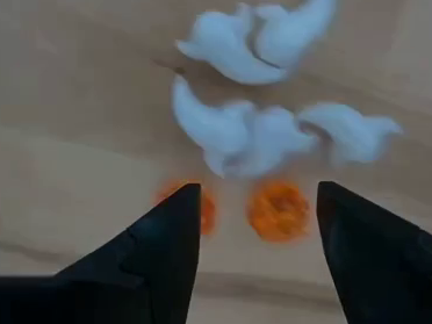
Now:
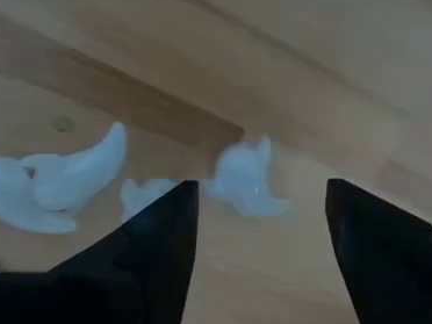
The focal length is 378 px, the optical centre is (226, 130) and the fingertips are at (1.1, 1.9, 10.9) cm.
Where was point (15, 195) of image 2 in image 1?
[235, 49]
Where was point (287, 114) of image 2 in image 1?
out of view
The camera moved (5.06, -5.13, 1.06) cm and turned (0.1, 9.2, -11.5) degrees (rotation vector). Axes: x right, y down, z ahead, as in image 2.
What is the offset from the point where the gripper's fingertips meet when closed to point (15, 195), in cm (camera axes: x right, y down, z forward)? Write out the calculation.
Same point in image 1: (235, 49)
Lens distortion: small
Corrected for the turn = (235, 49) rotated by (-0.1, -9.2, 11.5) degrees = (190, 47)
Disparity in x = 190 - 15 = 175 px
Pixels from centre = 190 - 226 = -36 px
Depth = (focal length * move right - pixels from centre * move ahead) / disparity = (378 * 5.06 - (-36) * 1.06) / 175 = (1912.68 - (-38.16)) / 175 = 1950.84 / 175 = 11.1 cm
Right of the camera = (x - centre x) * depth / focal length = (15 - 226) * 11.1 / 378 = -6.2 cm
Down from the camera = (y - centre y) * depth / focal length = (195 - 130) * 11.1 / 378 = 1.9 cm
From the fingertips = (right, down, depth) - fingertips = (-6.2, 1.9, 11.1) - (1.1, 1.9, 10.9) = (-7.3, 0.0, 0.2) cm
Would closing now pinch that exact spot? no
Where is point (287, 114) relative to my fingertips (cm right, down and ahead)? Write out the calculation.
Same point in image 1: out of view, so can't triangulate
Depth ≈ 11.5 cm
Right of the camera = (x - centre x) * depth / focal length = (287 - 226) * 11.5 / 378 = 1.9 cm
Down from the camera = (y - centre y) * depth / focal length = (114 - 130) * 11.5 / 378 = -0.5 cm
From the fingertips = (right, down, depth) - fingertips = (1.9, -0.5, 11.5) - (1.1, 1.9, 10.9) = (0.8, -2.4, 0.6) cm
Would closing now pinch that exact spot? no
